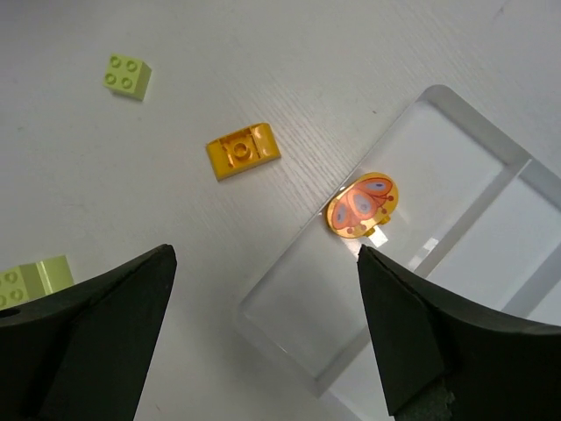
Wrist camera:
* **Euclidean distance to the yellow-green lego at pixel 127,74 from fingertips (cm):** 25.3
* **jaw tips to the translucent orange lego at pixel 250,146 forward along the gripper's axis (cm):** 15.8
* **left or right from the jaws to the translucent orange lego at pixel 250,146:** left
